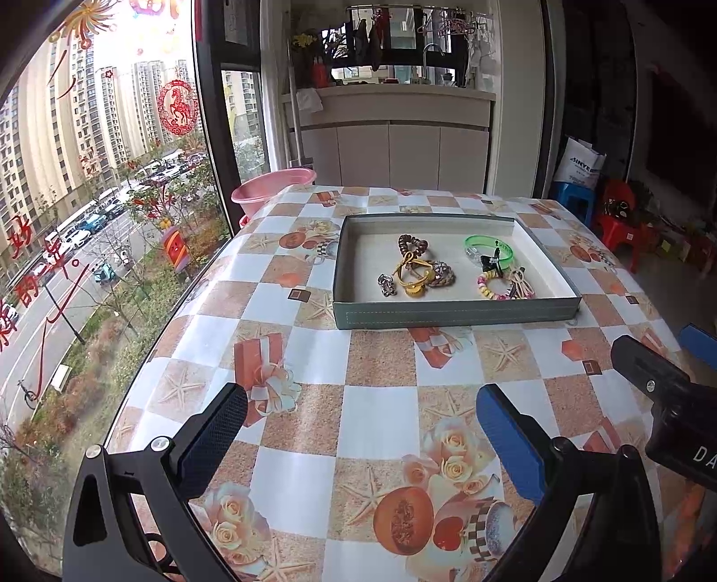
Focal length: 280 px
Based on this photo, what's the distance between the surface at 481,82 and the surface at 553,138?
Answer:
0.600 m
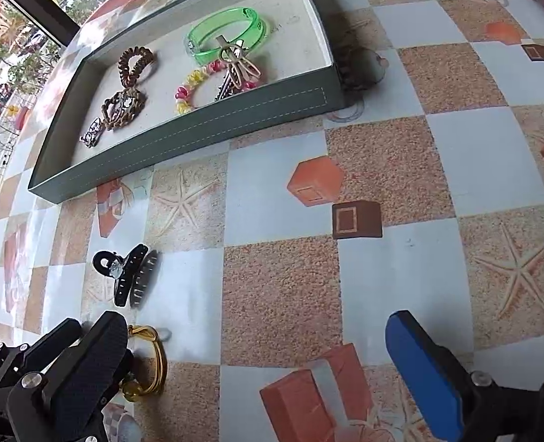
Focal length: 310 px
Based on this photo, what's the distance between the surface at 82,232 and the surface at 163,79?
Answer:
0.160 m
